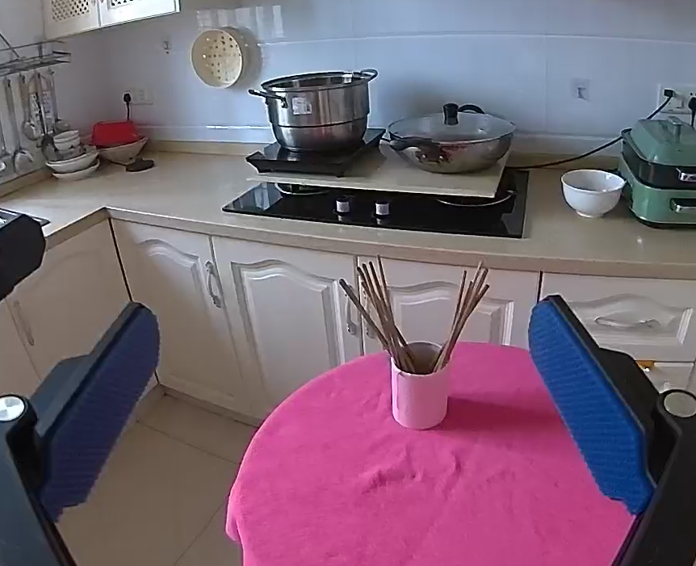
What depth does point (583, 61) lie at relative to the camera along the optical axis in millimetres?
1192

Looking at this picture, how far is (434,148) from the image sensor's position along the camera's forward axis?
103.8 centimetres

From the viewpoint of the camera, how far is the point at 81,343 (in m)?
1.366

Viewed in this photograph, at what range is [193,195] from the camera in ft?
4.637

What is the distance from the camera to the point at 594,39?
1149mm

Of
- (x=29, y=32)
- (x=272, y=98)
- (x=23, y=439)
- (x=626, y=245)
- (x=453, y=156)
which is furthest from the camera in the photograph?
(x=29, y=32)

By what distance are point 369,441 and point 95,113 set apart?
71.95 inches

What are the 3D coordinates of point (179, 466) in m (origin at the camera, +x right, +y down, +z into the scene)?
(-0.529, 0.618, 1.478)

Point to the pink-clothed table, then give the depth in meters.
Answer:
(422,542), 0.538 meters

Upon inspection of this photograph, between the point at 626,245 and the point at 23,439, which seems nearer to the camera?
the point at 23,439

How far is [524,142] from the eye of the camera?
1380 mm

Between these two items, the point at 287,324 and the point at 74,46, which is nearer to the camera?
the point at 287,324

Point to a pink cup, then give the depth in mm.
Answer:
(420, 387), 665 mm

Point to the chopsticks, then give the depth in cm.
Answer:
[388,320], 69.1 cm

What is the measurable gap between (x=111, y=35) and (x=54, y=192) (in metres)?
0.771

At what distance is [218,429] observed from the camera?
5.320 ft

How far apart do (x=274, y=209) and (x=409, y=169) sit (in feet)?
1.183

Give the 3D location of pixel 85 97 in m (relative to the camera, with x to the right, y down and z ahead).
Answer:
(-1.108, -0.720, 1.761)

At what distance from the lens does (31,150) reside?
1.590 metres

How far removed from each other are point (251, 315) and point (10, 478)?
1301 millimetres
